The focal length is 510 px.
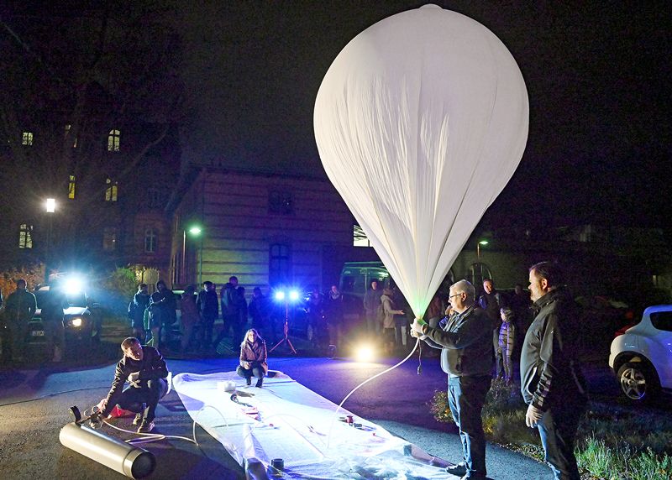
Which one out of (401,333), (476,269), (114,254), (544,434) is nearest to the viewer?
(544,434)

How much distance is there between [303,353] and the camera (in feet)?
43.0

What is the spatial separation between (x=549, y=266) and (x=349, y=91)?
8.04 ft

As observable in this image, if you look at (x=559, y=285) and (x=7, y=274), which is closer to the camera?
(x=559, y=285)

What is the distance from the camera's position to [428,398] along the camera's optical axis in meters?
8.34

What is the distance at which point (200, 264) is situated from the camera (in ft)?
75.0

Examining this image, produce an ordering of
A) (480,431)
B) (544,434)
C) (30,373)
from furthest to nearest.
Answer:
(30,373) > (480,431) > (544,434)

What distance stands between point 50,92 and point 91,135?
2289mm

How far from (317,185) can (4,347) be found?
16337mm

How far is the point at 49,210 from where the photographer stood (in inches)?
642

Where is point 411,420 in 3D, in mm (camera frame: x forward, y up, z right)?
(6938, -2448, 1017)

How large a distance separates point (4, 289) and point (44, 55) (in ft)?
33.4

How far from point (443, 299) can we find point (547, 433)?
989 cm

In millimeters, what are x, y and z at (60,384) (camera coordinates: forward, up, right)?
(9078, -2564, -4869)

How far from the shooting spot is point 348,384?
9.29 m

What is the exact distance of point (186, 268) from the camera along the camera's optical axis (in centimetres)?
2734

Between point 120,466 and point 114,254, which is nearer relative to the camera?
point 120,466

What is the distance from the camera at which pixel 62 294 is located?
39.4 feet

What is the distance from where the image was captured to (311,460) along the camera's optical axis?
5.09 metres

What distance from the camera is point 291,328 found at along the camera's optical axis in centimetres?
1588

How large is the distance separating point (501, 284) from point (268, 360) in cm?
1524

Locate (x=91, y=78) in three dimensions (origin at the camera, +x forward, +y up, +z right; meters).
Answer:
(19.11, 6.02, -9.09)

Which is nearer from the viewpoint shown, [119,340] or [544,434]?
[544,434]
